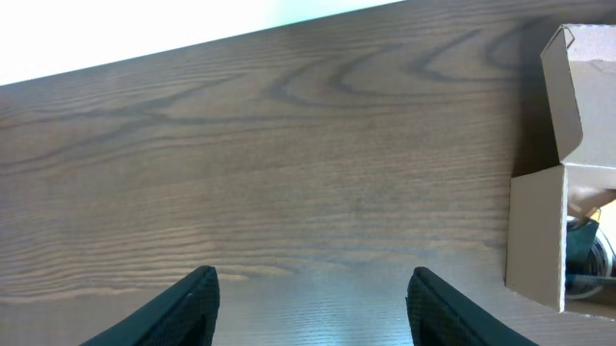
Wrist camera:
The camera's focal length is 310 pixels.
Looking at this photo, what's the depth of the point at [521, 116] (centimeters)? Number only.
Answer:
39.6
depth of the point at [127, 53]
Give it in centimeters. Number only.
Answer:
48.1
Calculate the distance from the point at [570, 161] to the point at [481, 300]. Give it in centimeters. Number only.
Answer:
18.6
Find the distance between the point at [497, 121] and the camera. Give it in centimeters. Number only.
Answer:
39.9
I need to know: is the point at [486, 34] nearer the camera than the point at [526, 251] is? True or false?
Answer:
false
